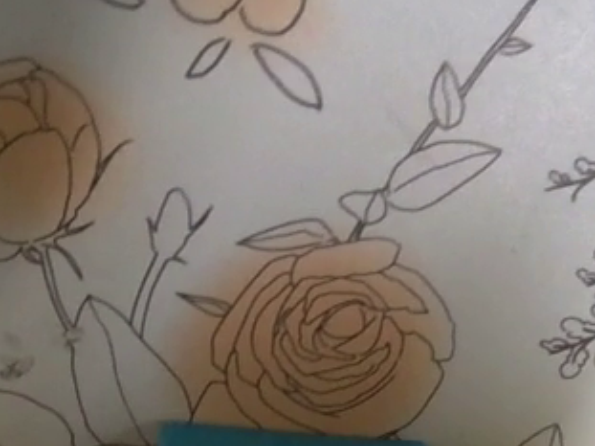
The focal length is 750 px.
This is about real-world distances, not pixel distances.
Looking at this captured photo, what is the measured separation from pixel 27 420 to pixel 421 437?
0.152ft

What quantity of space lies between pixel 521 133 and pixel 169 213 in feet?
0.121

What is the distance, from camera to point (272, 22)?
73 millimetres

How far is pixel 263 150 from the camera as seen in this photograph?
7.7 cm

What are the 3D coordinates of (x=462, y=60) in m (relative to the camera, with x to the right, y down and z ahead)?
(0.016, -0.016, 0.076)

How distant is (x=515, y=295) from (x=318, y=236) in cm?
2.3

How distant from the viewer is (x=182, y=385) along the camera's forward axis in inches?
3.32

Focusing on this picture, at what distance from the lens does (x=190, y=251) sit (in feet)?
0.261

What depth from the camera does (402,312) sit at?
83 mm

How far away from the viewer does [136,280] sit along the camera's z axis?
80 mm

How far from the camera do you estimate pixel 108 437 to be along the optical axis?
8.6 cm

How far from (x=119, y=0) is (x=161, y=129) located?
1.3 centimetres

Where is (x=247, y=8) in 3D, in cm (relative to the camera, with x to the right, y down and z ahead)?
(-0.5, -2.1, 7.3)

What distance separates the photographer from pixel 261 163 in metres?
0.077

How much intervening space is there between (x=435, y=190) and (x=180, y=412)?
3.8 centimetres

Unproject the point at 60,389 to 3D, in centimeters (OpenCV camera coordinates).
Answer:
(-2.8, 1.9, 8.4)

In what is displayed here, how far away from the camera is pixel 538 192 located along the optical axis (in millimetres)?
80
